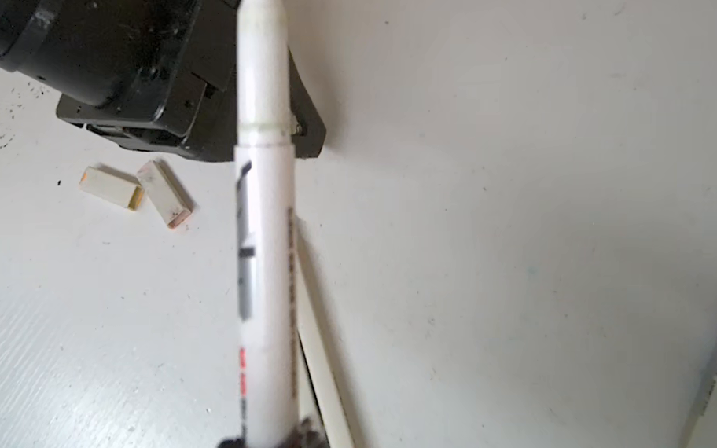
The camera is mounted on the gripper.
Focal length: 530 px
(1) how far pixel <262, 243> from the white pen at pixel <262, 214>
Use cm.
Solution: 0.4cm.
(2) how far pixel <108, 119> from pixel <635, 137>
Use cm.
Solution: 23.3cm.
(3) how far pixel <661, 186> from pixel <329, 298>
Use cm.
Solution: 15.4cm.
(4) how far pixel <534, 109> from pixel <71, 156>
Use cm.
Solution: 25.9cm.
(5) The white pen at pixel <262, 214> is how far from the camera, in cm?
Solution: 8.2cm.
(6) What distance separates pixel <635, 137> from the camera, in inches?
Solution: 10.5in.
